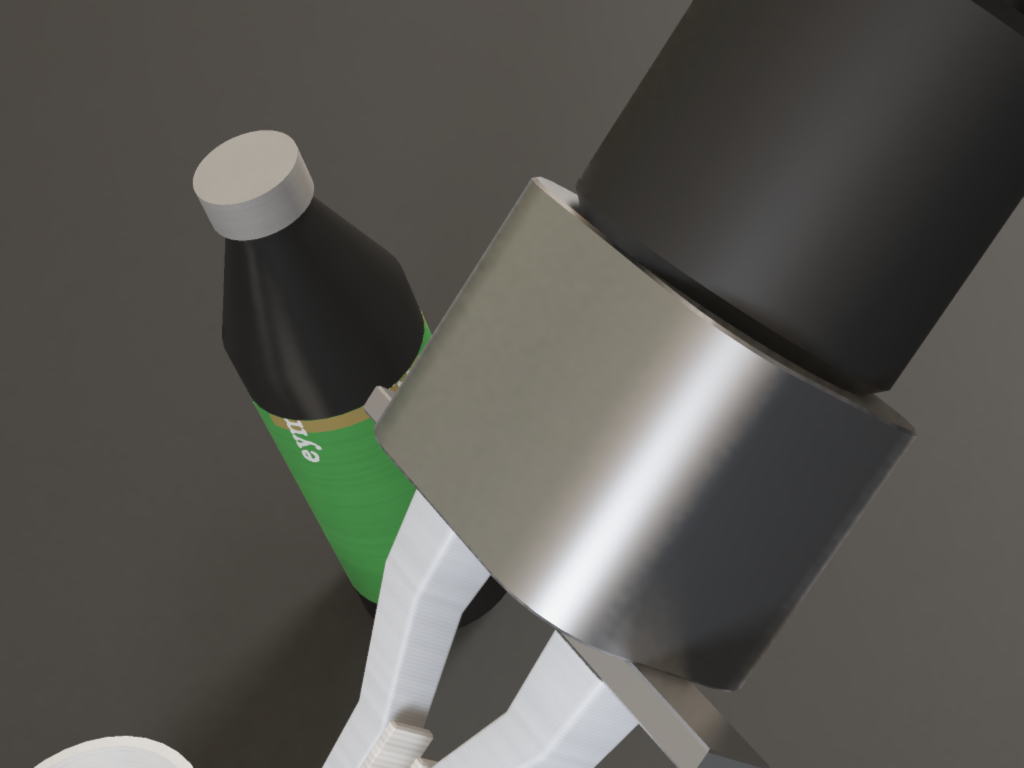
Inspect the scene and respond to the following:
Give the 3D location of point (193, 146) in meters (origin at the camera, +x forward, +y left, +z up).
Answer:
(0.848, 0.140, 0.105)

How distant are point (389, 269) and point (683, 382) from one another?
0.263m

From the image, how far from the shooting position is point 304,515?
674mm

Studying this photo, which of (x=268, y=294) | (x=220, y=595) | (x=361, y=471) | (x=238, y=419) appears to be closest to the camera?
(x=268, y=294)

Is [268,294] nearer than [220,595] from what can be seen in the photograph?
Yes

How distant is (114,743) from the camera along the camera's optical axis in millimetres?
513

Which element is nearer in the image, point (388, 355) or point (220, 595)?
point (388, 355)

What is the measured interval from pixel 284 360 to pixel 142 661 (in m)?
0.163

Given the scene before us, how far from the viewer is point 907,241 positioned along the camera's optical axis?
299mm

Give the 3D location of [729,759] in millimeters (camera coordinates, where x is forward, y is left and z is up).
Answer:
(295, -33, -58)

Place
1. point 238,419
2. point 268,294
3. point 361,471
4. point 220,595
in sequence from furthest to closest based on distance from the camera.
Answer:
point 238,419
point 220,595
point 361,471
point 268,294

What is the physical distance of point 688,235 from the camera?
11.79 inches

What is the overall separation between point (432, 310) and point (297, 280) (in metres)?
0.206

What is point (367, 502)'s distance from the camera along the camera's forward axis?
1.883 ft

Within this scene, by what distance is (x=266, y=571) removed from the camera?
0.661 m

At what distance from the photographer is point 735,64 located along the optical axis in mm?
300

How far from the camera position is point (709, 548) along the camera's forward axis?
11.96 inches

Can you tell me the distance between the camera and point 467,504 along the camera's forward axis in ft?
1.035

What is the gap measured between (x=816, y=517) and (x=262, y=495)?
1.309 ft

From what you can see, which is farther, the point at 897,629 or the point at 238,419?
the point at 238,419

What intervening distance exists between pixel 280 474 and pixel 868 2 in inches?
17.06

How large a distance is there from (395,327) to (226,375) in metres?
0.208

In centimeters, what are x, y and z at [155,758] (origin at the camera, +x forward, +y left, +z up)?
(50.9, 9.4, -9.9)
